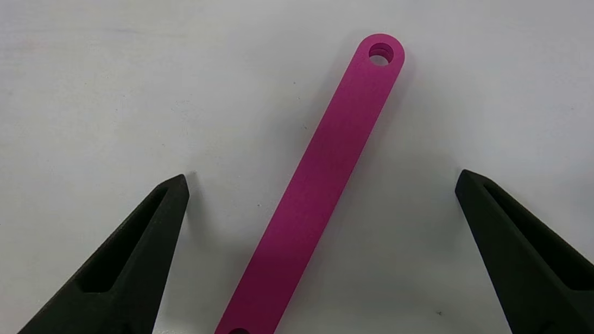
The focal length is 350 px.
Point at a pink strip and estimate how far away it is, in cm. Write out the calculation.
Pixel: (293, 232)
Endpoints: (286, 189), (332, 212)
Span in pixels = √((332 - 286)² + (212 - 189)²) = 51 px
Real span ≈ 1.8 cm
Depth = focal length × real span / span in pixels = 350 × 1.8 / 51 = 12.4 cm
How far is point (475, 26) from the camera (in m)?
0.139
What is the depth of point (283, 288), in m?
0.117
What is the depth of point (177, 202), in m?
0.115
